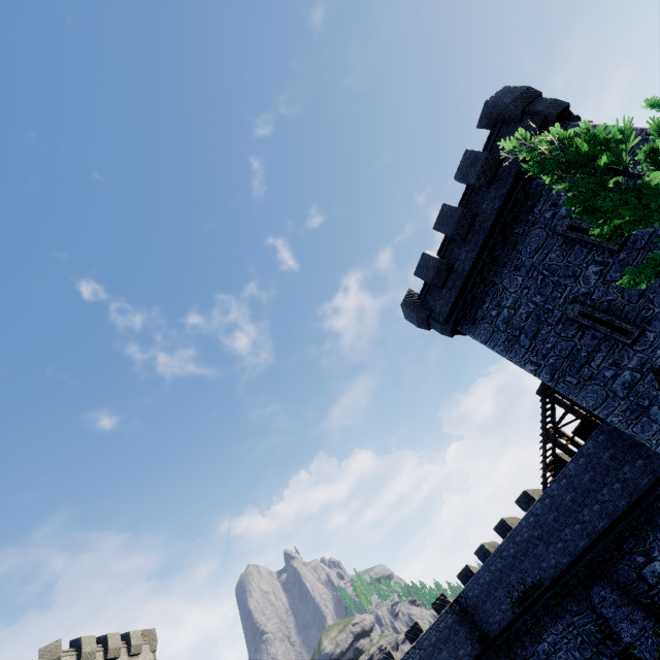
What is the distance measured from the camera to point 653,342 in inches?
459

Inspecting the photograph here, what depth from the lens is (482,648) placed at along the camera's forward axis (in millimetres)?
19984

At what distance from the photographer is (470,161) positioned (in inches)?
609

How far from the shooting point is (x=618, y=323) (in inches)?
483

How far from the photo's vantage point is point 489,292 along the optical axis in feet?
52.6

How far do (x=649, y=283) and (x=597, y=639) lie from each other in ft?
57.7

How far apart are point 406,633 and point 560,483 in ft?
59.4

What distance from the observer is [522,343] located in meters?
15.0

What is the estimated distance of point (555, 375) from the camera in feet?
46.0

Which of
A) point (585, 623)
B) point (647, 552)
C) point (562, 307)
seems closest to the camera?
point (562, 307)

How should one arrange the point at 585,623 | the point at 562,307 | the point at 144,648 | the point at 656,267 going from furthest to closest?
the point at 144,648
the point at 585,623
the point at 562,307
the point at 656,267

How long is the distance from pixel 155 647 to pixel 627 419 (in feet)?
146

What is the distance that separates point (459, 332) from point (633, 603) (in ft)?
46.6

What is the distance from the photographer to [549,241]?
14.0m

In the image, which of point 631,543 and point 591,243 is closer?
point 591,243

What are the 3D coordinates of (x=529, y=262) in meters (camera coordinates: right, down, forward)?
(8.84, -2.99, 14.62)

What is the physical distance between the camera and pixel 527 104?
1388 cm

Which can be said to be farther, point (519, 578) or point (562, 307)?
point (519, 578)

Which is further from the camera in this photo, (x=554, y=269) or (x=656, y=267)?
(x=554, y=269)

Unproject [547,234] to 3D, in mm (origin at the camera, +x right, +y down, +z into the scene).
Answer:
(9240, -4060, 14047)

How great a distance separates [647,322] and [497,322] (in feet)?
17.1

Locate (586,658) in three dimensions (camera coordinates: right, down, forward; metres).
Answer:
(12.89, 16.52, 16.59)

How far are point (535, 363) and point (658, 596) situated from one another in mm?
11475
